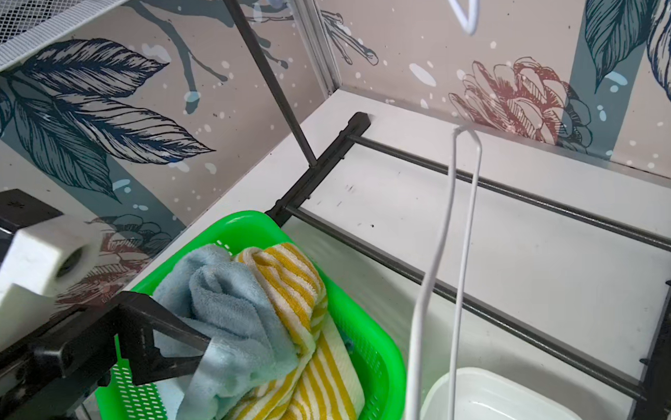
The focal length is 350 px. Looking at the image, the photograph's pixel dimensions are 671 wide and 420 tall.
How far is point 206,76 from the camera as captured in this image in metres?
0.74

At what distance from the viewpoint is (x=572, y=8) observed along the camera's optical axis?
44.6 cm

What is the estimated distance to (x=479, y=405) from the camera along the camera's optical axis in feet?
1.13

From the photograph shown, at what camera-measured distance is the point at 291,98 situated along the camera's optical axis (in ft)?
2.88

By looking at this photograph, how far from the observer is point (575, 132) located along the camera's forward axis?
53.3 cm

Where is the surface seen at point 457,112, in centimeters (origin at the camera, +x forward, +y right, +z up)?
(69.2, 24.7, 18.1)

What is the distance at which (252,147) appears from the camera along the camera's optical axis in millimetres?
848

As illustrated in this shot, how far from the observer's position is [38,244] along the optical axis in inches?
7.61

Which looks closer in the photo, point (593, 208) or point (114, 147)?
point (593, 208)

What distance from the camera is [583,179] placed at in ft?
1.59

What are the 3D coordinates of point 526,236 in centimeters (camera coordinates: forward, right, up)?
(46.0, 27.2, -3.4)

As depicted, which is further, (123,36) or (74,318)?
(123,36)

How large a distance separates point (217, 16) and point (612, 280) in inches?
30.17

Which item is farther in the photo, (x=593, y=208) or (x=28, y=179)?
(x=28, y=179)

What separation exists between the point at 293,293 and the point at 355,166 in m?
0.35

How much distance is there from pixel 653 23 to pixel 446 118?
1.179 feet

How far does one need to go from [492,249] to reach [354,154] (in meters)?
0.33

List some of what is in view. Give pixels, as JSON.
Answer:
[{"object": "bare hanger", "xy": [415, 350]}]
